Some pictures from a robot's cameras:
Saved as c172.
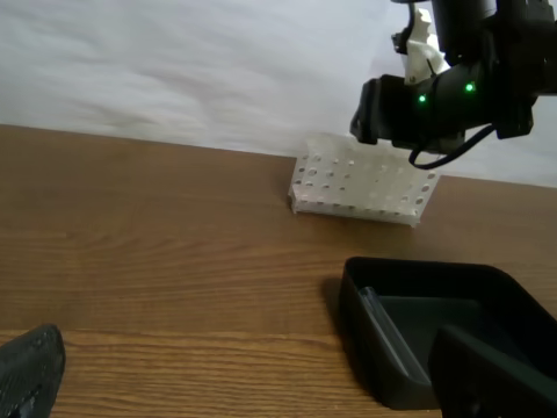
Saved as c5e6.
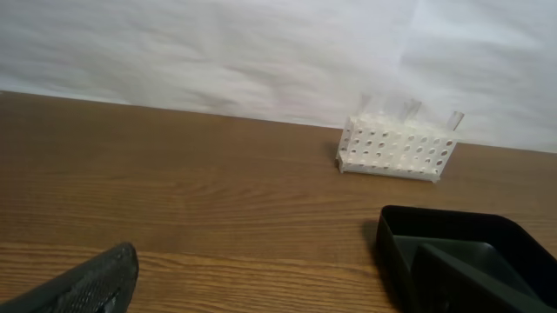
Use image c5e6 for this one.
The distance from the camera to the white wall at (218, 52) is 22.5 inches.
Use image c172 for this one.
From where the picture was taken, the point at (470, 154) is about 28.9 inches away.
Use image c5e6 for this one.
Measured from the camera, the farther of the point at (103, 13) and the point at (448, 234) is the point at (103, 13).
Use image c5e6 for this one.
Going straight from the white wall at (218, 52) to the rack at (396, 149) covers 15.3 inches.
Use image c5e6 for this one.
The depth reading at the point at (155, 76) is 23.4 inches.
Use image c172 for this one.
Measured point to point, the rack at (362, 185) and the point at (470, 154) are 13.9 inches apart.
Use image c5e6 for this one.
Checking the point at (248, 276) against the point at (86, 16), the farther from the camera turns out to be the point at (86, 16).
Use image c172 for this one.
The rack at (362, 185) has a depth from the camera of 19.5 inches.
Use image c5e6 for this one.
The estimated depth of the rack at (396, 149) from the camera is 18.6 inches.
